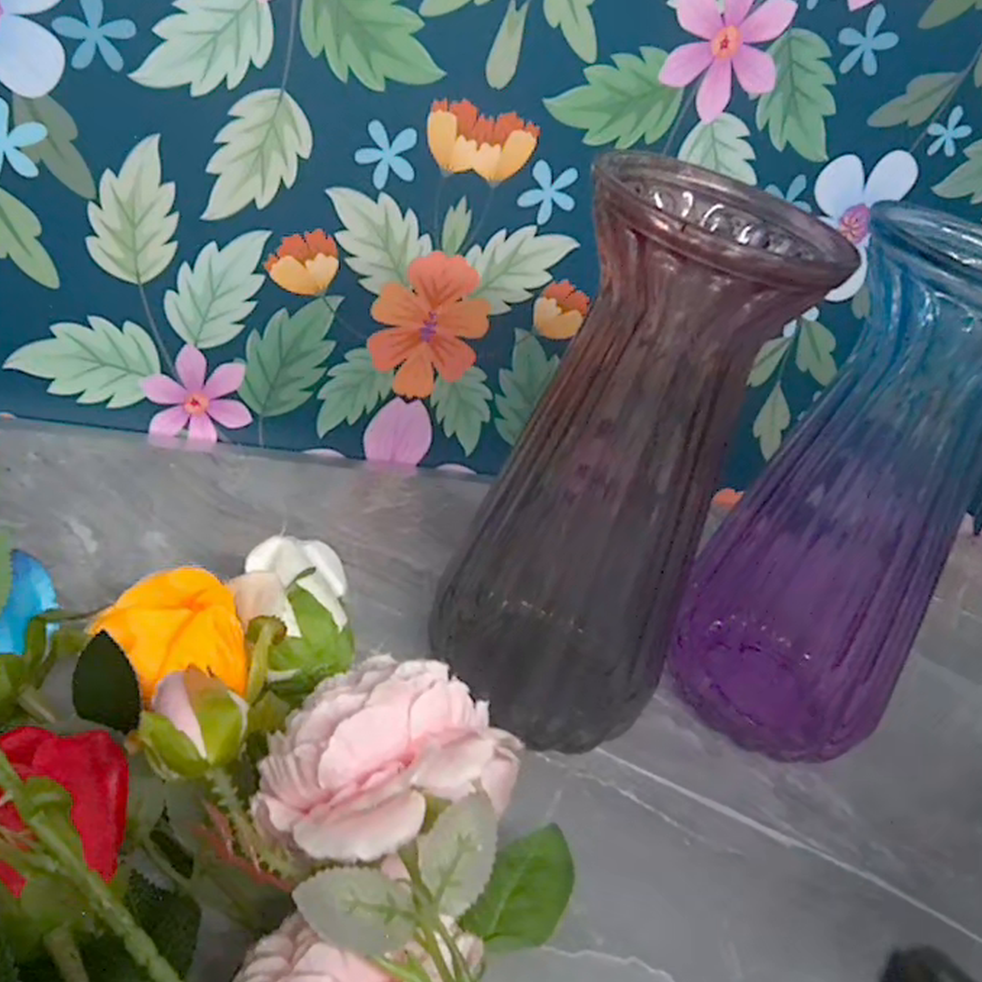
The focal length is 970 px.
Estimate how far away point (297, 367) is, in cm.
55.6
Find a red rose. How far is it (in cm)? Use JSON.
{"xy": [83, 759], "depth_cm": 29.1}
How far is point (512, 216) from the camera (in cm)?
54.1
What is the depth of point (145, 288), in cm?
51.3
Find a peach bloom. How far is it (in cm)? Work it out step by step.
Position in the image: (430, 313)
Opposite edges: (384, 370), (480, 280)
Span in the image = sqrt((480 - 384)^2 + (370 - 280)^2) = 132 px
Real span: about 7.4 cm
Distance = focal length * real span / span in the image = 970 * 7.4 / 132 = 54.4 cm
